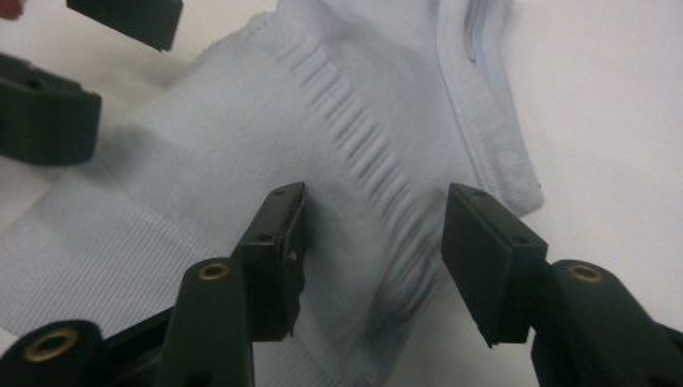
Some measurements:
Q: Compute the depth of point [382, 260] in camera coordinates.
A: Looks like 10.5 centimeters.
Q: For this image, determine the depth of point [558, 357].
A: Approximately 6.1 centimeters.
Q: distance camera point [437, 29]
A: About 15.6 centimeters from the camera.
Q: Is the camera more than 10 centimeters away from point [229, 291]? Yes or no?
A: no
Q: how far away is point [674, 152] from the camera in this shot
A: Maybe 18.0 centimeters.
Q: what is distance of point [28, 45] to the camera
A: It's roughly 24.6 centimeters from the lens.
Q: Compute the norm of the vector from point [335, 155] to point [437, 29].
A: Somewhere around 9.1 centimeters.
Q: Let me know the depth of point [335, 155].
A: Somewhere near 10.5 centimeters.
